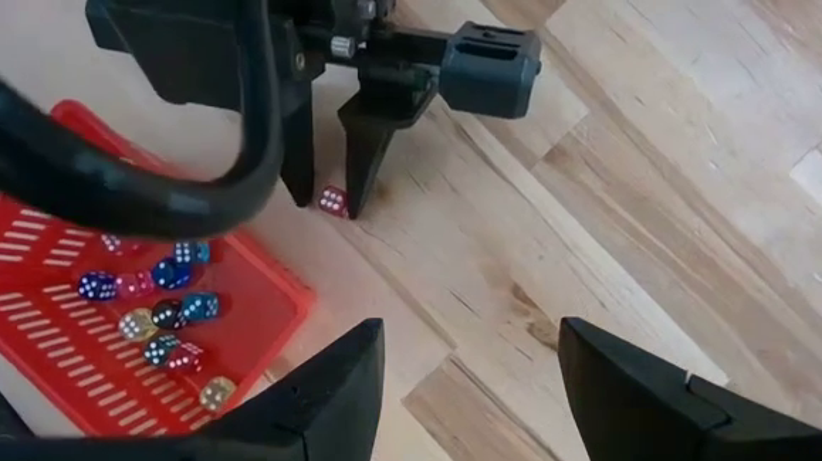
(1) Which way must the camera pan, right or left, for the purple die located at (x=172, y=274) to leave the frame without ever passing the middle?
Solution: right
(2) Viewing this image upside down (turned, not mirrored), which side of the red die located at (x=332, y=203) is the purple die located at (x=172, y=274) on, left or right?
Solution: right
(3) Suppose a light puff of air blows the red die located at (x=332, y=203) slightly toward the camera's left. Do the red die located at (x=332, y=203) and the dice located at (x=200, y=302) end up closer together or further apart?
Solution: closer together
